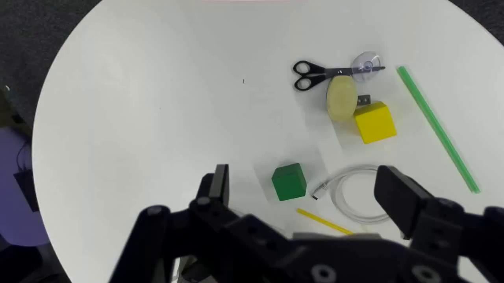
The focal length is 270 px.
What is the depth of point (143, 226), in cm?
9.9
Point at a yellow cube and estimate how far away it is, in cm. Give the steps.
Location: (375, 122)
Edge pixels: (368, 105), (380, 140)
Span in pixels = sqrt((380 - 368)**2 + (140 - 105)**2) = 37 px
Physical span ~ 5.8 cm
Distance from the camera = focal length * physical span / span in pixels = 270 * 5.8 / 37 = 42.3 cm
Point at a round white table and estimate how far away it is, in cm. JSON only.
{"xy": [157, 118], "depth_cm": 57.8}
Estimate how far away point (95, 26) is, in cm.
55.5
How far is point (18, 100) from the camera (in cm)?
176.5
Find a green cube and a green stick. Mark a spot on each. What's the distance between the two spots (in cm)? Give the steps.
Green cube: at (289, 183), depth ~ 48.4 cm
Green stick: at (439, 129), depth ~ 44.3 cm
Difference across the image ~ 25.7 cm
Depth difference = 48.4 - 44.3 = 4.1 cm
Distance = sqrt(difference across the image**2 + depth difference**2) = sqrt(25.7**2 + 4.1**2) = 26.0 cm
